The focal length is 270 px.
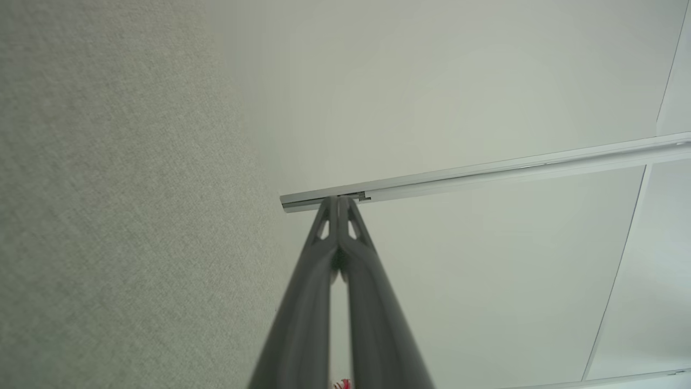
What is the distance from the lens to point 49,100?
13.1 cm

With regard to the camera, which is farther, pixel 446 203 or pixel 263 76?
pixel 446 203

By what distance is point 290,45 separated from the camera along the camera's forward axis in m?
0.609

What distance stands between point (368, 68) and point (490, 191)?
1.577 feet

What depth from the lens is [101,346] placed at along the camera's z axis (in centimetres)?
13.7

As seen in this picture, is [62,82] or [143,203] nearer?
[62,82]

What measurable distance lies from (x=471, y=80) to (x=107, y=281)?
0.717 meters

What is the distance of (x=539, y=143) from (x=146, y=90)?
823 millimetres

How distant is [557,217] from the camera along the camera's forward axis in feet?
2.512

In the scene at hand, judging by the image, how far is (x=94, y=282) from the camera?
0.139 m

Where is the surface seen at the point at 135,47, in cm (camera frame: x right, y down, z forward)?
(-15.8, -10.3, 19.3)

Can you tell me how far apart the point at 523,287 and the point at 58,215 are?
1.125 metres

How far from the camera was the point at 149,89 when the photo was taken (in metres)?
0.200

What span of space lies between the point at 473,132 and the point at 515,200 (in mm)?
252

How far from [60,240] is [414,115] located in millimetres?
662

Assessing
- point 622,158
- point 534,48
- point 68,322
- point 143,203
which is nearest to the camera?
point 68,322

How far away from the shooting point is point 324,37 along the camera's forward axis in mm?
599

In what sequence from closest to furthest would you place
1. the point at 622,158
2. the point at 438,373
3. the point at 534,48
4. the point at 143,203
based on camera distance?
the point at 143,203 < the point at 534,48 < the point at 622,158 < the point at 438,373

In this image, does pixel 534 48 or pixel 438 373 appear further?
pixel 438 373

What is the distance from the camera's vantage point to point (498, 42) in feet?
1.932

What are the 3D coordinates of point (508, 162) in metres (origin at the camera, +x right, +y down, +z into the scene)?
(0.441, -0.058, 0.708)

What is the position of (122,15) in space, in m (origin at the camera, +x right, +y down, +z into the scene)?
(-0.164, -0.125, 0.187)

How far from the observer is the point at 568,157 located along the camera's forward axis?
69.2 centimetres
